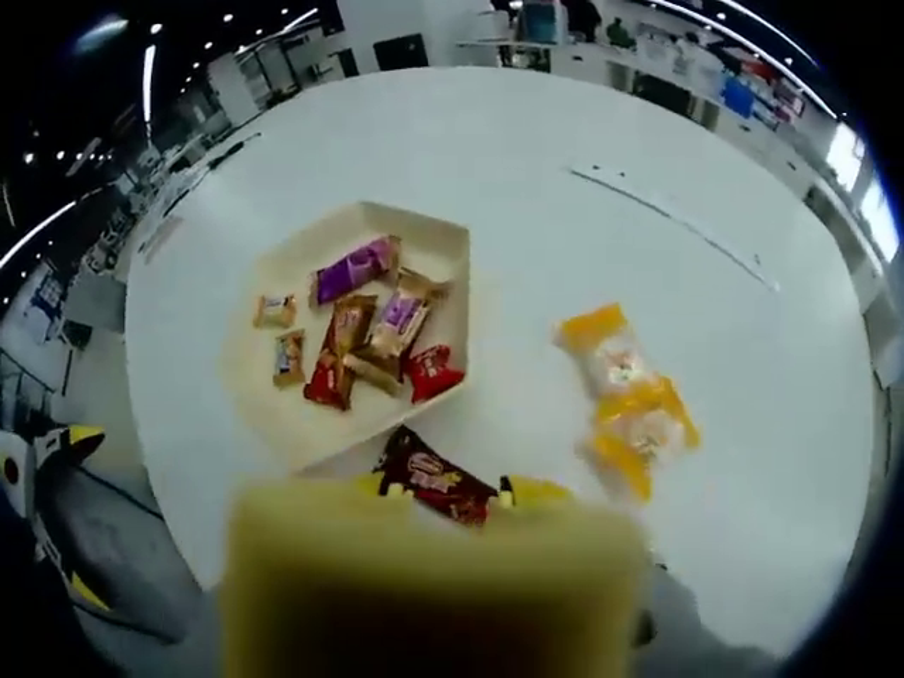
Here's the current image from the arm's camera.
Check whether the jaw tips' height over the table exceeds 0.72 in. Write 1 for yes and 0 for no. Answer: 1.
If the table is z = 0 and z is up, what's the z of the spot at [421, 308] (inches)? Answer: Its height is 0.8 in.
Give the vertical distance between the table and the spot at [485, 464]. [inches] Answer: Its height is 0.0 in.
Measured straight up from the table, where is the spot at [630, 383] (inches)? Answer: It's 0.7 in up.
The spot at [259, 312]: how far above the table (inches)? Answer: Its height is 0.7 in.
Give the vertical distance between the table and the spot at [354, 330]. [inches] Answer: Its height is 0.8 in.
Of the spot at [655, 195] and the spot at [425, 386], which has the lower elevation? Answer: The spot at [655, 195] is lower.
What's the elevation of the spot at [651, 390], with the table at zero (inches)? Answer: Its height is 0.6 in.
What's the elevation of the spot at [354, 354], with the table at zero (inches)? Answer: It's 0.9 in up.
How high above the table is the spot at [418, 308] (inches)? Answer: Its height is 0.9 in.
